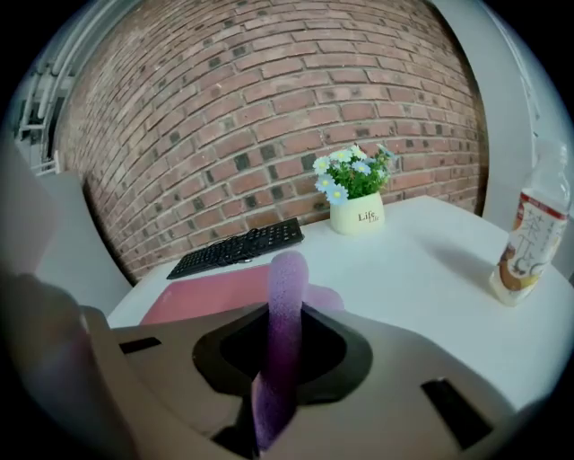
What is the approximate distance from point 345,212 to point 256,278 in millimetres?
221

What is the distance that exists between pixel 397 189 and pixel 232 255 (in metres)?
0.550

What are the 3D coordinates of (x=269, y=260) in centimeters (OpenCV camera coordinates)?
(-3.9, 5.5, 29.0)

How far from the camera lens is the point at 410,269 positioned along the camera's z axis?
0.507 feet

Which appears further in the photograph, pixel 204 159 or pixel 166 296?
pixel 204 159

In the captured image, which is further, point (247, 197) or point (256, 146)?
point (247, 197)

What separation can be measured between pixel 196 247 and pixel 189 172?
10.89 inches

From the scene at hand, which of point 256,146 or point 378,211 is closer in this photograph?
point 378,211

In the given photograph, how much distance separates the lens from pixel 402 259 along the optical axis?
0.176 m

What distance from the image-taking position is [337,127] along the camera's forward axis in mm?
303

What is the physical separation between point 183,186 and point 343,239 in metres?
0.502

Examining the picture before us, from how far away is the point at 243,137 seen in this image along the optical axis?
0.318 m

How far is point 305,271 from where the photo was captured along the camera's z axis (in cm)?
10.3

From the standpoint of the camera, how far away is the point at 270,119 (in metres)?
0.297

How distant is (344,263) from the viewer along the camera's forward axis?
0.706 feet

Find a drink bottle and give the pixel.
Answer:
(528, 242)

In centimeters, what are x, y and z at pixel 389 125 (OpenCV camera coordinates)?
(31.0, -33.5, 28.5)

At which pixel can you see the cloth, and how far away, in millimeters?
(285,341), 82 millimeters

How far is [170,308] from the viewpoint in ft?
0.738
